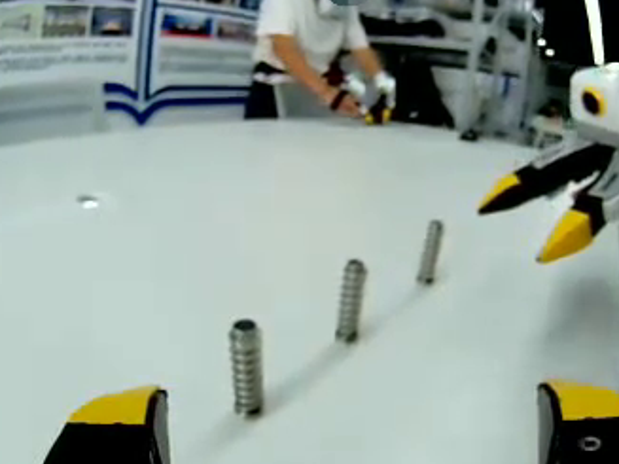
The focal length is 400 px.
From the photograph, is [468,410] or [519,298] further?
[519,298]

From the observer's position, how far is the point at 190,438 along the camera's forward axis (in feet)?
0.60

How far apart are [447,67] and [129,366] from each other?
272.5 cm

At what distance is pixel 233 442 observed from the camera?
184 mm

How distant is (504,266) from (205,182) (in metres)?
0.44

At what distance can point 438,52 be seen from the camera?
2405 millimetres

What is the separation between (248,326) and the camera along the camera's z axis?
18.3cm

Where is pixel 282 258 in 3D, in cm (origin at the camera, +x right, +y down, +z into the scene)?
(-2.6, 2.6, 38.7)

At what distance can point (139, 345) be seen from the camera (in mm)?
244

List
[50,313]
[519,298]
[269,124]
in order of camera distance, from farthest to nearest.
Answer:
1. [269,124]
2. [519,298]
3. [50,313]

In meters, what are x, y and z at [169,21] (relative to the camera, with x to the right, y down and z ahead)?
(-0.884, -1.257, 2.106)

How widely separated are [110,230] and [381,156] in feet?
2.21

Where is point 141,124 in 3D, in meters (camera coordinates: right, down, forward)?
(-1.047, -0.642, 2.254)

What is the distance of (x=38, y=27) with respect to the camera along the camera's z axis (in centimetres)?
153.4

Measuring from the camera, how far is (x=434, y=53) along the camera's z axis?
2.43 meters

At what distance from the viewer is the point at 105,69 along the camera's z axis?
1.93m

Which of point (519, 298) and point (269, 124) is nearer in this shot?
point (519, 298)

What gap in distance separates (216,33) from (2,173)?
218.6 cm

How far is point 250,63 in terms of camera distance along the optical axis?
8.828 ft

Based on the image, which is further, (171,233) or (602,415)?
(171,233)

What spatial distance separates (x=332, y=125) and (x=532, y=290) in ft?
3.73

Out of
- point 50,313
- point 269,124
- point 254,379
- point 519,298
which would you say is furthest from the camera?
point 269,124

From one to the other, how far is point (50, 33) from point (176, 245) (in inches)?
79.60
